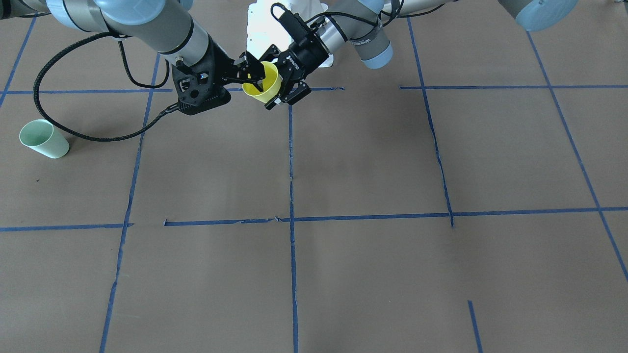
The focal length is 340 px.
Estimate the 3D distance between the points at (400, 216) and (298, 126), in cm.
36.7
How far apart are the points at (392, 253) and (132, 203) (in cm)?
64.7
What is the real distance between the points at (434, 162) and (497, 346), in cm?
45.6
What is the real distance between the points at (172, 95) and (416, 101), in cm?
70.9
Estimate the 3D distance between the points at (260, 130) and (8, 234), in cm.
63.7
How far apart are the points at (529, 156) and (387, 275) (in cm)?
53.5
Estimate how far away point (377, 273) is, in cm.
78.9
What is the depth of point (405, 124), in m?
0.969
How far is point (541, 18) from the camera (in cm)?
75.0
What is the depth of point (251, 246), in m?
0.805
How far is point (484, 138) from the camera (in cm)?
96.0
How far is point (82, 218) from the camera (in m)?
0.813
